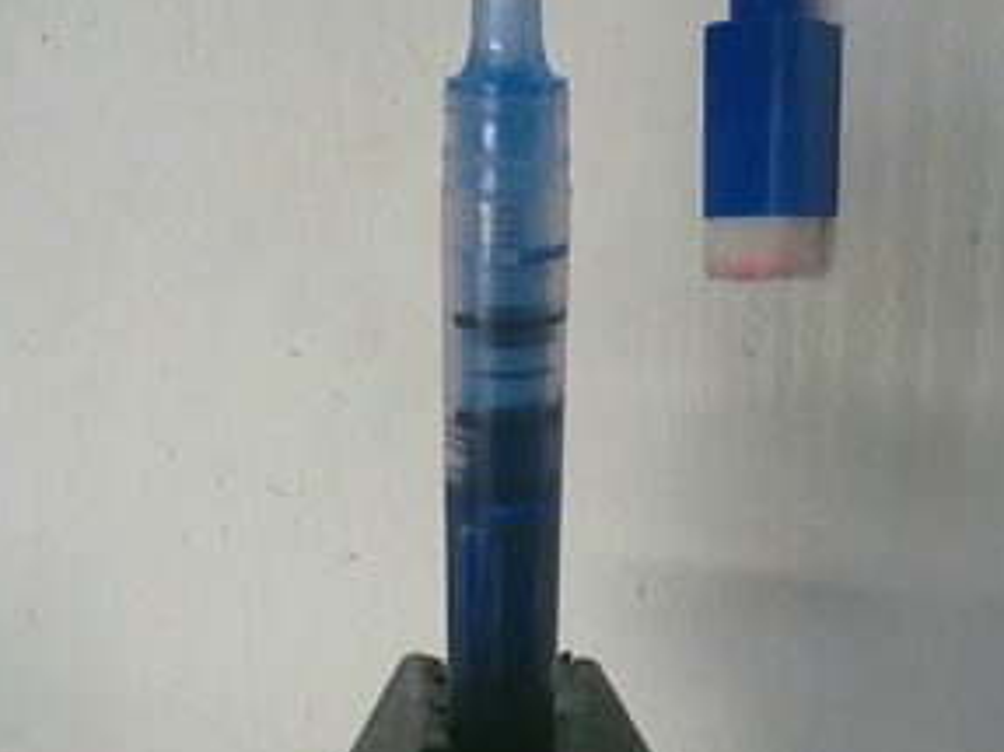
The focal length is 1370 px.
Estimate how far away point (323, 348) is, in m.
0.23
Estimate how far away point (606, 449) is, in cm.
19.4
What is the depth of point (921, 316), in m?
0.16
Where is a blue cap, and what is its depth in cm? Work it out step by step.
Position in the image: (771, 61)
Opposite edges: (704, 71), (841, 71)
Size in pixels = 841 - 704 = 137 px
True size ≈ 1.6 cm
Depth = focal length * true size / size in pixels = 1370 * 1.6 / 137 = 16.0 cm
